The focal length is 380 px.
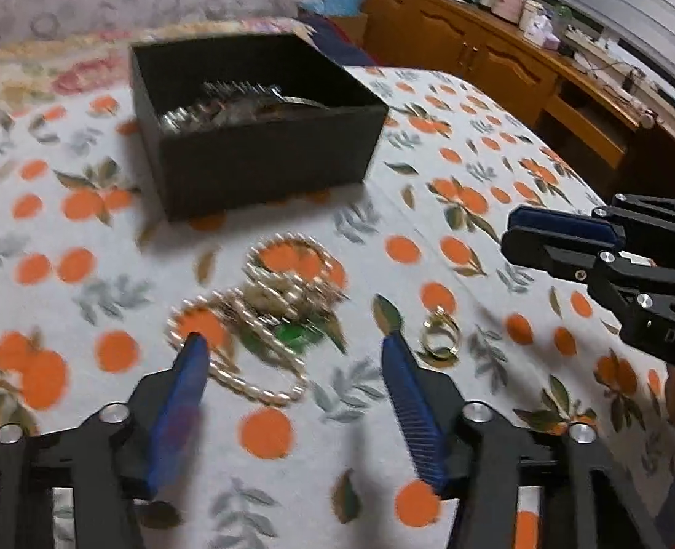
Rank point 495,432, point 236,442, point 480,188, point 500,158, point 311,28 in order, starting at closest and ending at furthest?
point 495,432, point 236,442, point 480,188, point 500,158, point 311,28

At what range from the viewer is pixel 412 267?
207 mm

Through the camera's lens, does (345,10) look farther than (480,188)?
Yes

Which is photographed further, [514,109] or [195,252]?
[514,109]

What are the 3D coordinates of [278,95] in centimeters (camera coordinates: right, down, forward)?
(-4.0, -12.6, 24.3)

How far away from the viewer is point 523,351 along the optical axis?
7.50 inches

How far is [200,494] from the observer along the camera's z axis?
0.373 ft

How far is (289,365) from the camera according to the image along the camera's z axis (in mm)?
155

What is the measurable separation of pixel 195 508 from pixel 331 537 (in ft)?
0.166

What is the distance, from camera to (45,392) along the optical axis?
114mm

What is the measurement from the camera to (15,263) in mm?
140

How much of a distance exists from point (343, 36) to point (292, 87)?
1.233m

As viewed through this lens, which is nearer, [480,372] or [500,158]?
[480,372]

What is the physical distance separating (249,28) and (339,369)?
4.460ft

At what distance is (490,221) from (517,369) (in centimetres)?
11.3

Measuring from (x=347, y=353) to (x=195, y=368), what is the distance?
0.078m

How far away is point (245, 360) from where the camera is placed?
151 mm

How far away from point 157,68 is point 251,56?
0.073m

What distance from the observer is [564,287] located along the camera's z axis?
0.232 m

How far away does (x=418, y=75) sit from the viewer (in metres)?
0.405

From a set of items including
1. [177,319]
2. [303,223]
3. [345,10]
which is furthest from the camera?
[345,10]

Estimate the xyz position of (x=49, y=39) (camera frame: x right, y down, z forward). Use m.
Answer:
(-1.406, -1.154, 1.189)

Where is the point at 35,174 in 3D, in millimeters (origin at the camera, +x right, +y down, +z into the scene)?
(-189, -60, 177)
